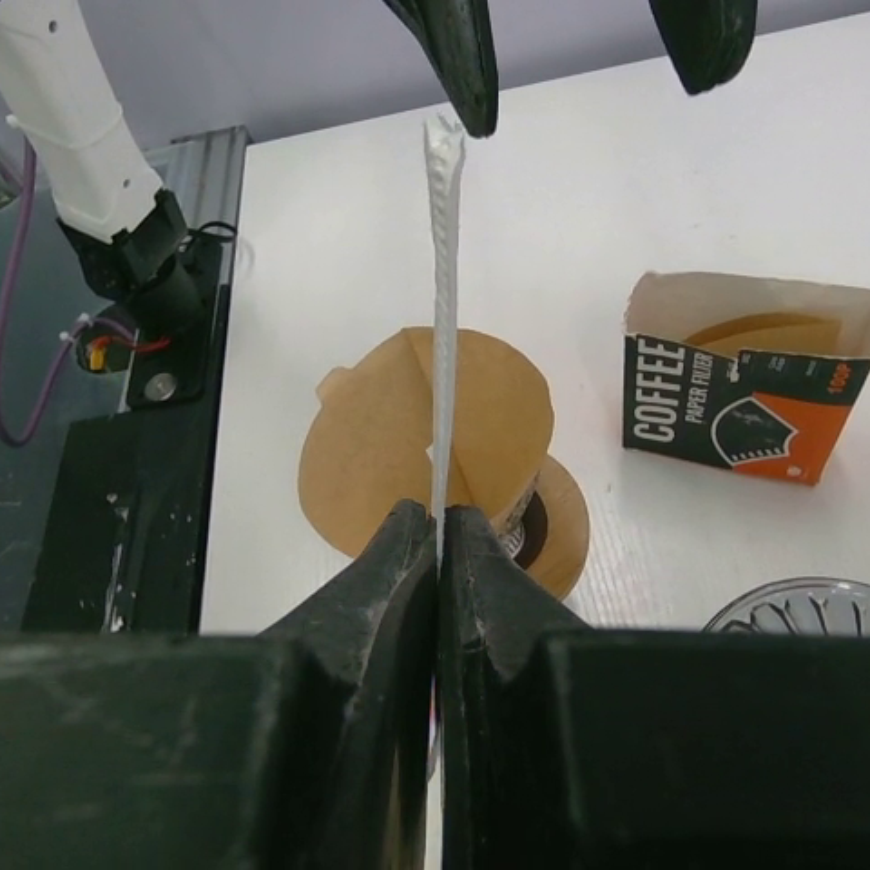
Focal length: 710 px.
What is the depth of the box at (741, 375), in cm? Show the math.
True size ≈ 13.0 cm
Opposite edges: (626, 362), (862, 389)
Apparent size = √((862 − 626)² + (389 − 362)²) = 238 px
Depth = focal length × true size ÷ apparent size = 710 × 13.0 ÷ 238 = 38.8 cm
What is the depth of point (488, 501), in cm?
33.4
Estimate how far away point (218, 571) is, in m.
0.524
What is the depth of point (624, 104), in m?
0.736
